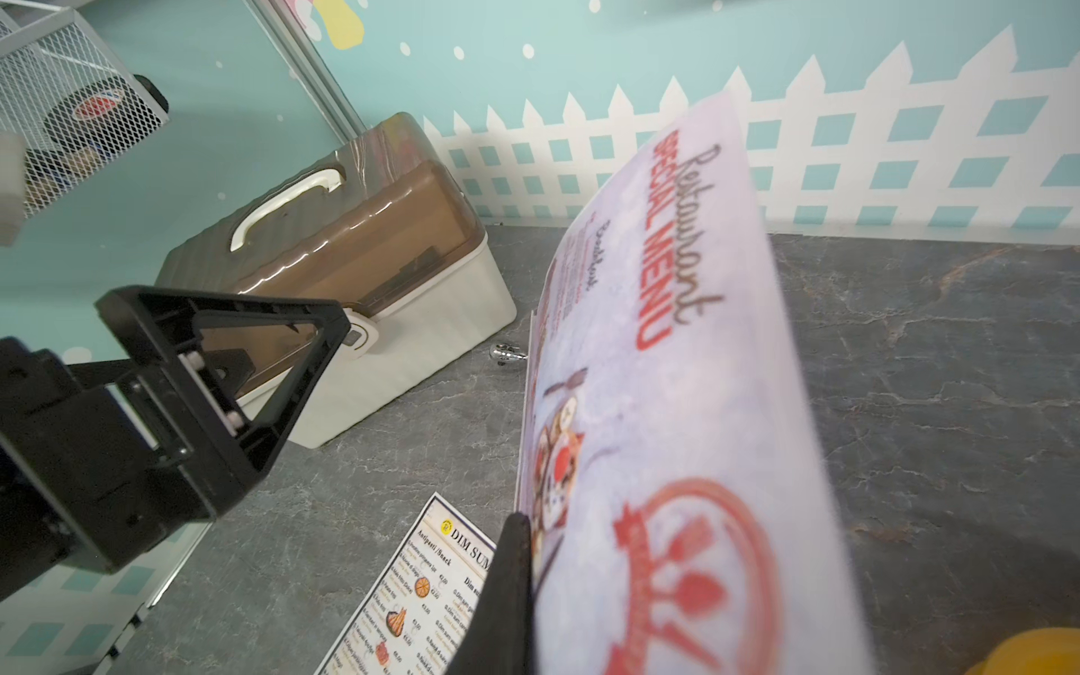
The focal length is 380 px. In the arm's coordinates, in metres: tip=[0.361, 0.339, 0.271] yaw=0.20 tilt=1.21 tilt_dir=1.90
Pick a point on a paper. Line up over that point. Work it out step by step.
Paper: at (406, 626)
Going straight down, the gripper lands at: (645, 637)
Gap right in the image ≈ -0.206 m
Gap up in the image ≈ 0.010 m
Image right, in the arm's axes = (cos(yaw), sin(yaw)) = (cos(0.20), sin(0.20)) = (0.980, 0.199)
Image up, in the arm's axes = (-sin(yaw), cos(yaw)) = (-0.199, 0.980)
Move = gap right * image right + gap up * image up = -0.206 * (0.980, 0.199) + 0.010 * (-0.199, 0.980) = (-0.204, -0.031) m
Target = tip + move = (0.361, 0.339) + (-0.204, -0.031) = (0.157, 0.308) m
Distance to move = sqrt((-0.204)^2 + (-0.031)^2) = 0.206 m
Lined up before moving (within 0.02 m)? 0.206 >= 0.02, so no
